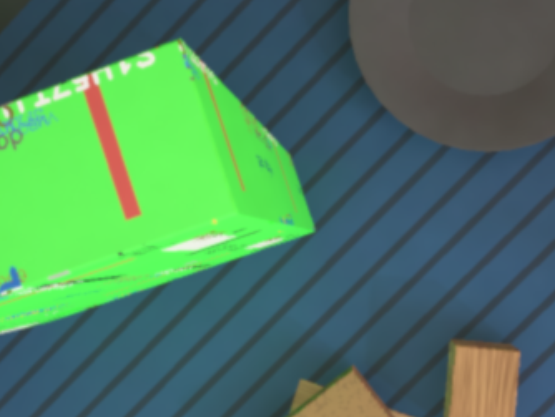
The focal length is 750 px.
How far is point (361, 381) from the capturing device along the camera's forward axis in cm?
47.8

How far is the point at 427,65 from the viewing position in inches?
19.78

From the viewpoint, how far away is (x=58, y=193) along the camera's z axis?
22.7cm

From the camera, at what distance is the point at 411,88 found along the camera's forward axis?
19.50 inches

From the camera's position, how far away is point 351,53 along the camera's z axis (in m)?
0.51
